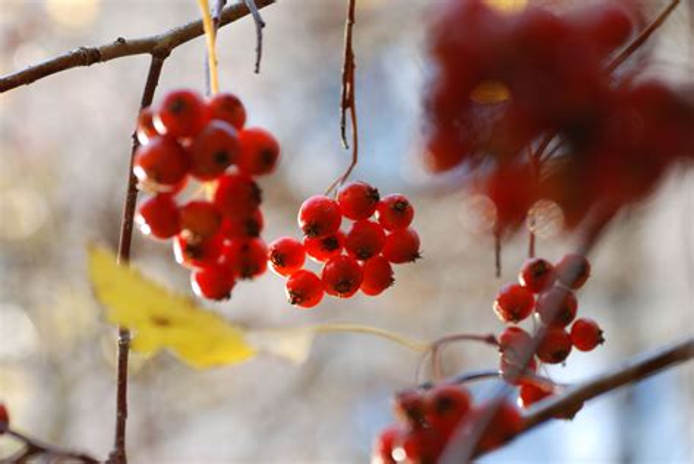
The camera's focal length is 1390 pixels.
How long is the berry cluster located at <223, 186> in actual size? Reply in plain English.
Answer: Probably 33 mm.
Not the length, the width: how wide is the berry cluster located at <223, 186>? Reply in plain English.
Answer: Approximately 22 mm.
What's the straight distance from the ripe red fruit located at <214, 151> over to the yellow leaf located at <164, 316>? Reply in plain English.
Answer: I get 27 mm.
